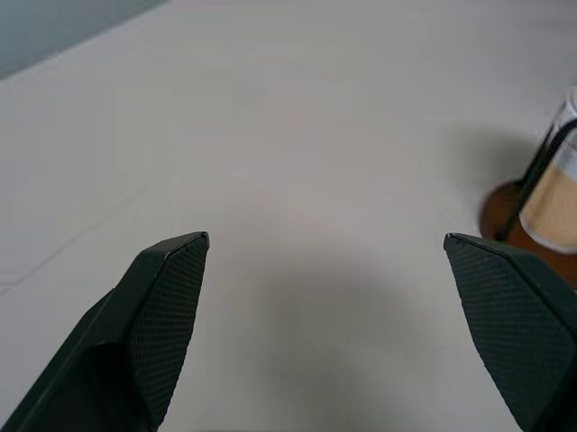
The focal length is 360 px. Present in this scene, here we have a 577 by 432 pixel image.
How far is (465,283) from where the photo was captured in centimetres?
9.2

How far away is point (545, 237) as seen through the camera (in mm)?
264

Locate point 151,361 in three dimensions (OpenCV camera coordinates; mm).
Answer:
(-26, 27, 66)

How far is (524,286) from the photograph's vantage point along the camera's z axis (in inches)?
2.67

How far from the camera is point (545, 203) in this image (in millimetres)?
250

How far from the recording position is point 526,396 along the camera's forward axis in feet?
0.222

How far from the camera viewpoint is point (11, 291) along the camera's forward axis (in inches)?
12.15

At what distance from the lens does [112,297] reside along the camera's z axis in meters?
0.066

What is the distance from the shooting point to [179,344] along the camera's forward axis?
0.080 metres

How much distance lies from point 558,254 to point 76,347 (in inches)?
12.25

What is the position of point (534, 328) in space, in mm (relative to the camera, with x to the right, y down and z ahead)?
(46, 21, 65)

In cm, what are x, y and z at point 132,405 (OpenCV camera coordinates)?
(-2.9, 3.5, 6.5)

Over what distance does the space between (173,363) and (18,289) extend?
317mm

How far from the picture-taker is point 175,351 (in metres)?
0.077
